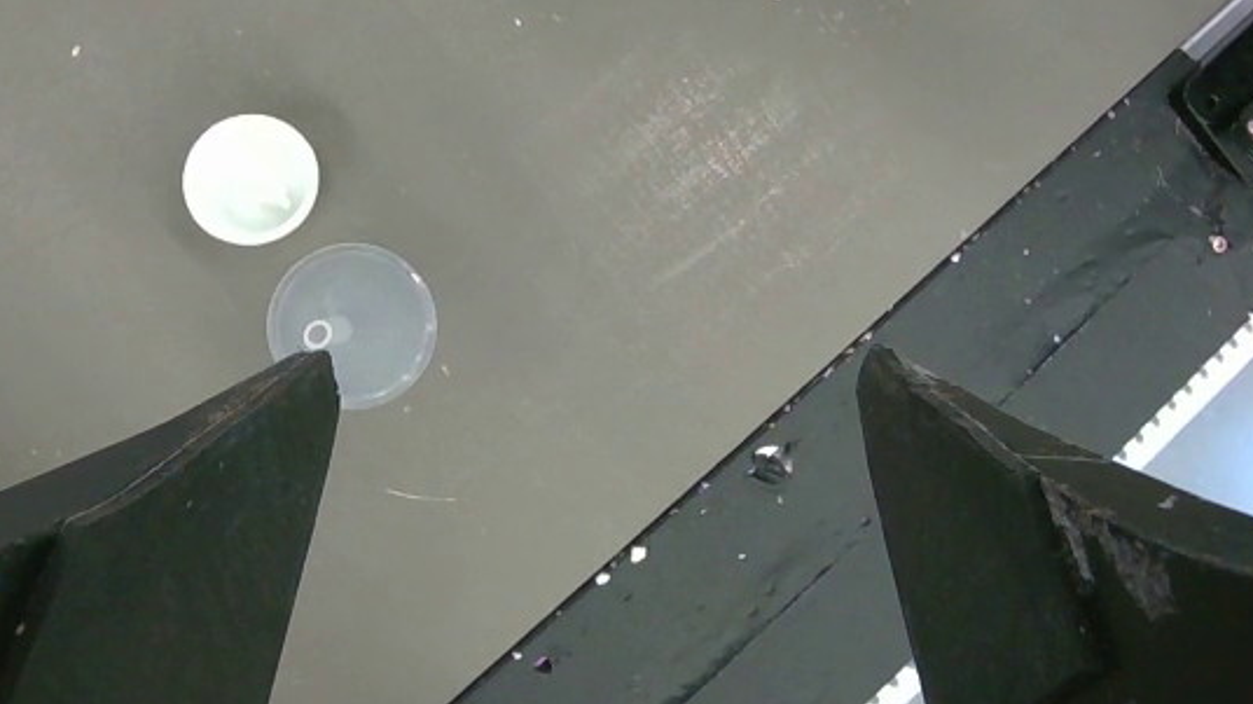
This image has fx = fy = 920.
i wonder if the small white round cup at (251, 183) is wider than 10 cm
Nope.
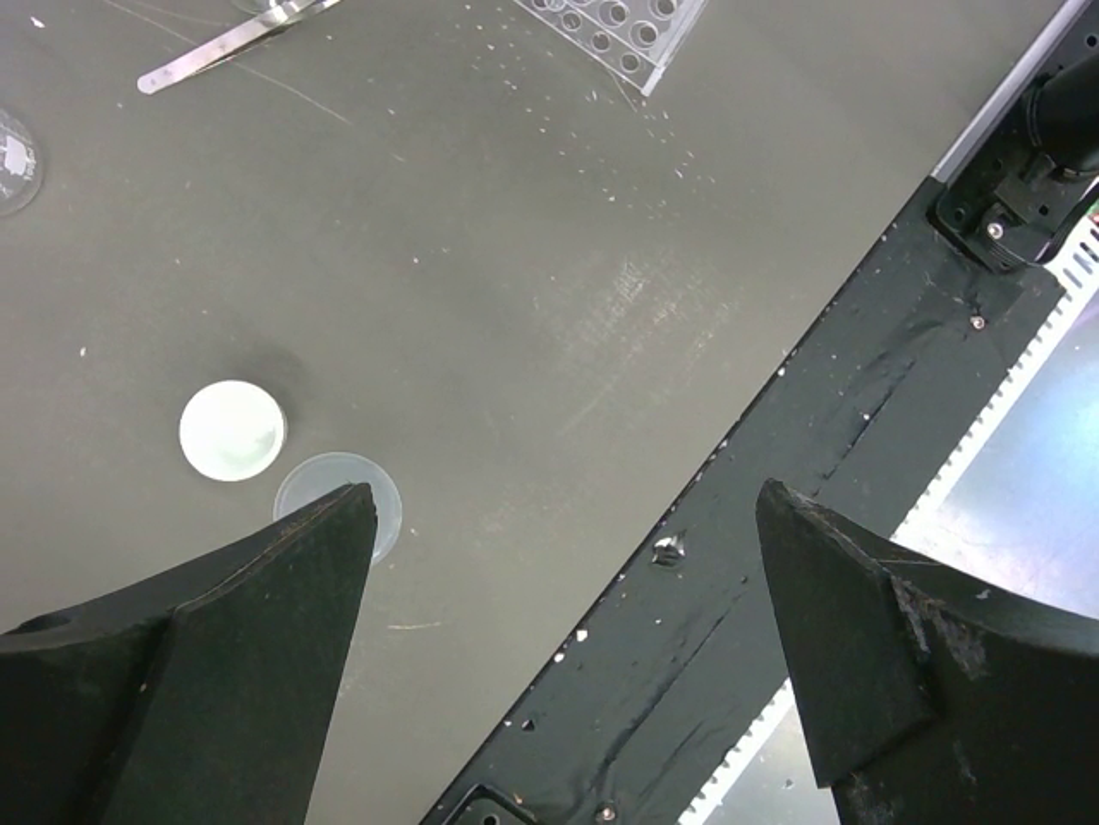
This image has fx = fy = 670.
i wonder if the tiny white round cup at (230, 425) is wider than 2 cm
Yep.
